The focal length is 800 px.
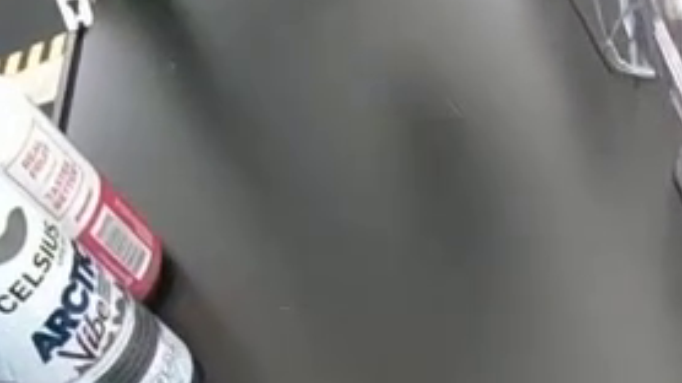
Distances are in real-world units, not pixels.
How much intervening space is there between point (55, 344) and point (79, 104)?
0.271 meters

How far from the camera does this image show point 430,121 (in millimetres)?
427

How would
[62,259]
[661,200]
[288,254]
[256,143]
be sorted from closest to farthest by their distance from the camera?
1. [62,259]
2. [661,200]
3. [288,254]
4. [256,143]

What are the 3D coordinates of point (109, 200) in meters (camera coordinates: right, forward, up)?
(-0.099, 0.383, -0.005)

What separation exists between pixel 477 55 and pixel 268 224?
148 millimetres

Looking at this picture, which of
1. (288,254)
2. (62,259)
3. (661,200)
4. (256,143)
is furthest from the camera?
(256,143)

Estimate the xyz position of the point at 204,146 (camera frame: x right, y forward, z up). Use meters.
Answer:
(-0.072, 0.477, 0.024)

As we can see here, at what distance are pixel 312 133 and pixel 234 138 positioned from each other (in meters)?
0.047

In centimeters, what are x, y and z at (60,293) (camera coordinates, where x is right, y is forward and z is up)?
(-9.5, 29.9, -3.6)

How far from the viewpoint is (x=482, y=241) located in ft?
1.190

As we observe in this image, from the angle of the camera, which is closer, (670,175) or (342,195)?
(670,175)

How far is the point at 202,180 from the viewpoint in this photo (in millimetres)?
459

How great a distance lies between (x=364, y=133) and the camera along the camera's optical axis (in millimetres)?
438

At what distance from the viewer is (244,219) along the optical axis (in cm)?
42.7

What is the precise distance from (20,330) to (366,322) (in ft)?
0.441

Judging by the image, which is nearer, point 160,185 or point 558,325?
point 558,325

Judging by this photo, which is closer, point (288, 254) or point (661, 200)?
point (661, 200)

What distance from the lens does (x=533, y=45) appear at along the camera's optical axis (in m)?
0.439

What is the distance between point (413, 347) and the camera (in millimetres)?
339

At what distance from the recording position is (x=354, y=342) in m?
0.353

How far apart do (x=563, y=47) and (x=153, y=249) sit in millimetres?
233

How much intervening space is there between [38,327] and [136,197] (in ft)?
0.581

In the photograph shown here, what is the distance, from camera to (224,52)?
0.531 m
